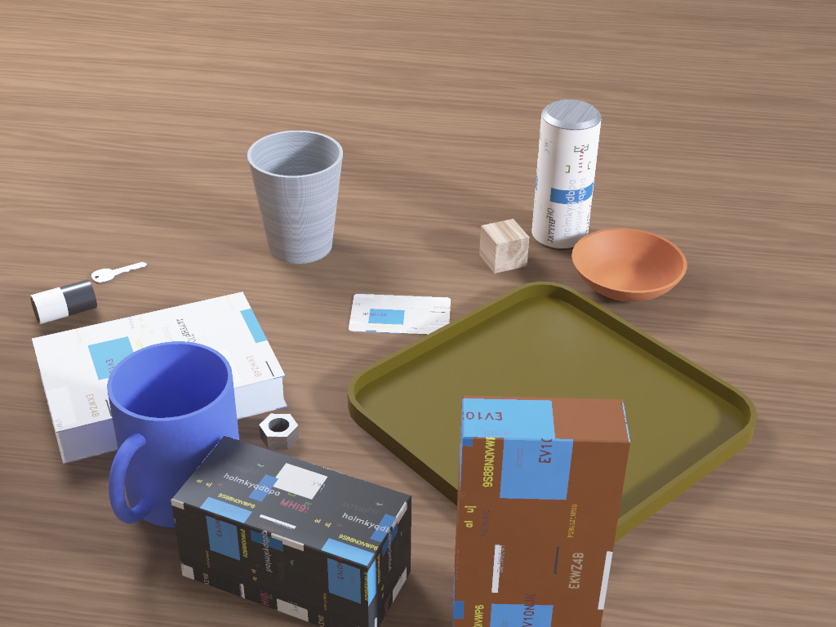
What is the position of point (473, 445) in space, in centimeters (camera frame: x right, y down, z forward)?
(3.0, 7.2, 66.2)

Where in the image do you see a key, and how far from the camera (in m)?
[111, 274], 1.094 m

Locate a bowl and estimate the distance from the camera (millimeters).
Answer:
[629, 264], 1115 millimeters

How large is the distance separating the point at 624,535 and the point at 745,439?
0.14 meters

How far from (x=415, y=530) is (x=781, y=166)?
25.41 inches

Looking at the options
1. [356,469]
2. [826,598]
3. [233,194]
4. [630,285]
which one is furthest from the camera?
[233,194]

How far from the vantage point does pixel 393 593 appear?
79.8cm

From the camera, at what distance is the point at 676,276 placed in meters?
1.07

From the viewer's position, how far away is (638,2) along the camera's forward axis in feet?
5.30

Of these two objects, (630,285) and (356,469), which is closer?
(356,469)

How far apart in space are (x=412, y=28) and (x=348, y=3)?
11.4 cm

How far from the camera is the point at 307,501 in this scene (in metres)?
0.77

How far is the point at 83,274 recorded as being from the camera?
1.10m

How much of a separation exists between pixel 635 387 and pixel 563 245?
0.20 m

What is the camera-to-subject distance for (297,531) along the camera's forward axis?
753mm

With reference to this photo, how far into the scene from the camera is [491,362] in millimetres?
1000

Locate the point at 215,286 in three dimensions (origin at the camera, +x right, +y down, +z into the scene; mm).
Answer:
(-181, -25, 1086)

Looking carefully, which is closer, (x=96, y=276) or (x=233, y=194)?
(x=96, y=276)

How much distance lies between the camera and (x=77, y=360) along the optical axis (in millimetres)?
949
